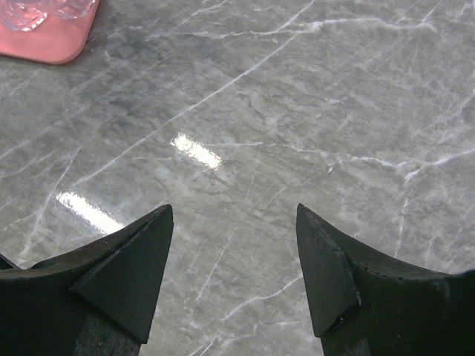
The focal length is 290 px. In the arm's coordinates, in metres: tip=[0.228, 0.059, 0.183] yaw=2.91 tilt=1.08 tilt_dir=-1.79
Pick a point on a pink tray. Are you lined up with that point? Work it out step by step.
Pink tray: pixel (56, 42)
Where the gripper would land if lowered vertically: (244, 225)
Offset right in the image ≈ -0.238 m
Offset up in the image ≈ 0.225 m
Image right, in the arm's axes = (cos(yaw), sin(yaw)) = (cos(2.91), sin(2.91)) = (-0.973, 0.230)
Image up, in the arm's axes = (-sin(yaw), cos(yaw)) = (-0.230, -0.973)
Move = offset right × image right + offset up × image up = -0.238 × (-0.973, 0.230) + 0.225 × (-0.230, -0.973) = (0.180, -0.274) m
Goal = tip + move = (0.228, 0.059) + (0.180, -0.274) = (0.408, -0.215) m
Distance to move = √(0.180² + (-0.274)²) = 0.328 m
Lined up (within 0.02 m)? 0.328 ≥ 0.02, so no
